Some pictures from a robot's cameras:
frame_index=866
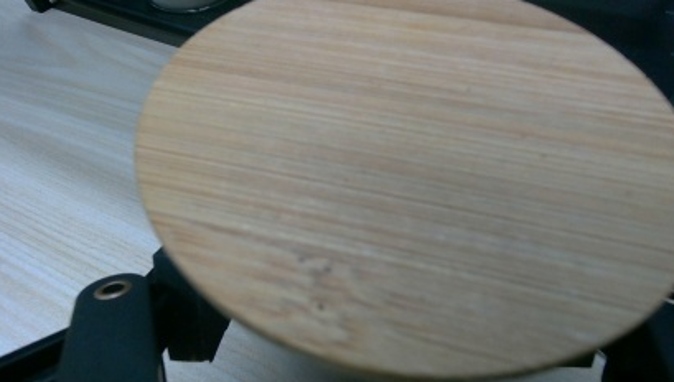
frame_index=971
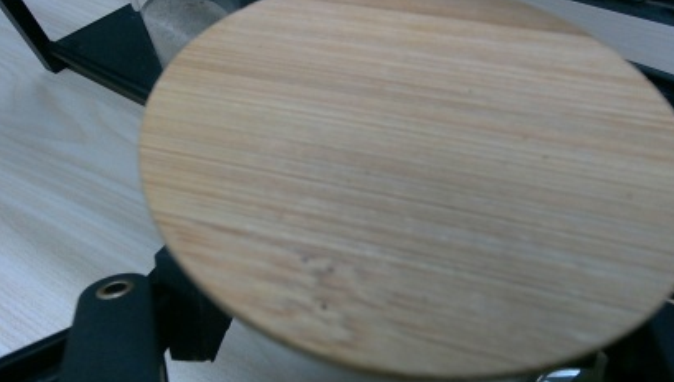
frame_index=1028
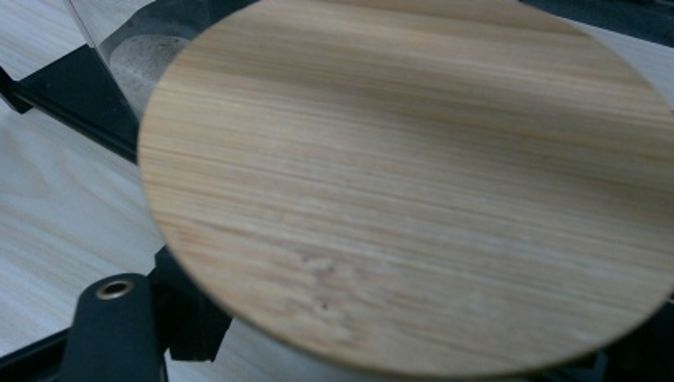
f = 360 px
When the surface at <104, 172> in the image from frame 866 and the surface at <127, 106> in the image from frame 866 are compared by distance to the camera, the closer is the surface at <104, 172> in the image from frame 866.
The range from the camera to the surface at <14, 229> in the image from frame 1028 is 18.0 cm.
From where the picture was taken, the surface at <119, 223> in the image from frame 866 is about 14.4 cm away.
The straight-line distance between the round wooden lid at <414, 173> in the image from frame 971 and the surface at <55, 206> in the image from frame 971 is 20.3 cm.
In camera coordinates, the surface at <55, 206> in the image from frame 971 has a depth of 18.3 cm.
